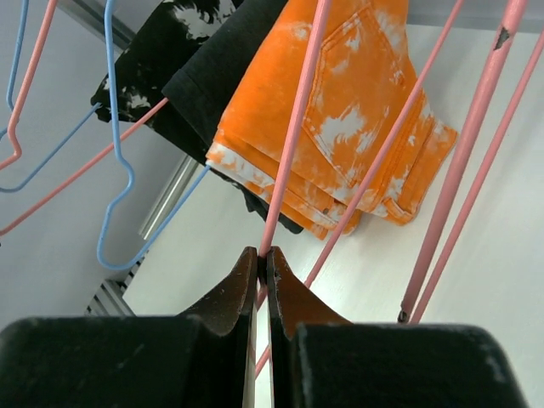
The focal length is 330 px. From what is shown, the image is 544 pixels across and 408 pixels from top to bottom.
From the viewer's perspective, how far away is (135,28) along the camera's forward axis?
527mm

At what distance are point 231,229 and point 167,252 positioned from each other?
165mm

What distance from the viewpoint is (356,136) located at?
357mm

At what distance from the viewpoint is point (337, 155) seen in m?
0.347

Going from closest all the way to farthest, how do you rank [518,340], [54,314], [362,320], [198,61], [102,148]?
[198,61] < [518,340] < [362,320] < [102,148] < [54,314]

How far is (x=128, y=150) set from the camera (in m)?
0.654

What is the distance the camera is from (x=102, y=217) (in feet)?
2.231

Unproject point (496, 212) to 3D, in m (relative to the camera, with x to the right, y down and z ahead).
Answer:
(0.272, 0.006, 0.398)

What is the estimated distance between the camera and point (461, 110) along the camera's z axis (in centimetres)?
45.9

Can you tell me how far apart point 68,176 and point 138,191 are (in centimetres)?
13.8

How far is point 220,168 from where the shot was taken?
0.275 m

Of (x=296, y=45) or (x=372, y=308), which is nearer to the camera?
(x=296, y=45)

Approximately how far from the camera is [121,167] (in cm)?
65.9

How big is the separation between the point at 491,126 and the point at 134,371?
1.690 ft

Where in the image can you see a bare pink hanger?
[293,144]

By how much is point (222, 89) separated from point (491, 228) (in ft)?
1.147

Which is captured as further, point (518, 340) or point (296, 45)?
point (518, 340)

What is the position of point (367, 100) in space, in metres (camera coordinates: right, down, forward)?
(0.099, -0.110, 0.345)
